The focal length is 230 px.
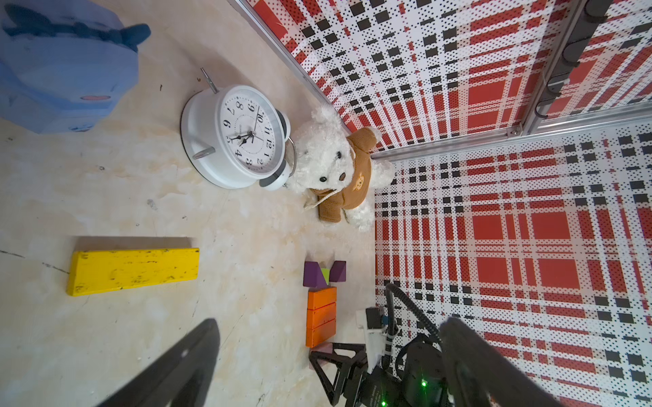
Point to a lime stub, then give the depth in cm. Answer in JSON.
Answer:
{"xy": [325, 275], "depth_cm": 45.4}

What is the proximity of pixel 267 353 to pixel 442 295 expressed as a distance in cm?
57.1

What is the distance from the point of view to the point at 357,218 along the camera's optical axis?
55.0 centimetres

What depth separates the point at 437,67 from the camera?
0.491 meters

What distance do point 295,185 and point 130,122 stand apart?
0.224 meters

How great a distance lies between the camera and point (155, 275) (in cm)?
20.3

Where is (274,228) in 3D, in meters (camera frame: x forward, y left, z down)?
(0.359, 0.084, 0.039)

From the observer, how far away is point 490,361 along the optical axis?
7.0 centimetres

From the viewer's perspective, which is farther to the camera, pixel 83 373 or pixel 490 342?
pixel 490 342

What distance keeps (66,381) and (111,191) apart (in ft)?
0.434

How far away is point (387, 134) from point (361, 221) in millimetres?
336

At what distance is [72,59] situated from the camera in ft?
0.373

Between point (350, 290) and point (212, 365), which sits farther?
point (350, 290)

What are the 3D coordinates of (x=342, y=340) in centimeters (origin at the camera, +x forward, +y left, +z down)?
(52.8, -3.0, 29.9)

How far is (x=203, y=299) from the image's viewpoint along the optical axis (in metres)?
0.253

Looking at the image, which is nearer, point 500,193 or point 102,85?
point 102,85

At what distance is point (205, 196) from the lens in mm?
264

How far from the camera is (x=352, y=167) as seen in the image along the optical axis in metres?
0.401
